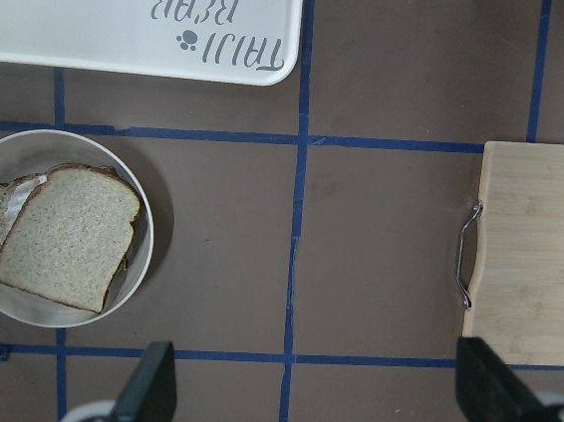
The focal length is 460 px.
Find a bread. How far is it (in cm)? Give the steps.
Position in the image: (69, 240)
Opposite edges: (43, 295), (99, 168)
Apparent size = √((99 − 43)² + (295 − 168)²) = 139 px
Physical size ≈ 13.5 cm
Depth = focal length × physical size / apparent size = 460 × 13.5 / 139 = 44.7 cm
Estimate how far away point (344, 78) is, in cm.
46.5
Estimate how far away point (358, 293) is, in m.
0.496
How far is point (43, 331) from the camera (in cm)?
49.6
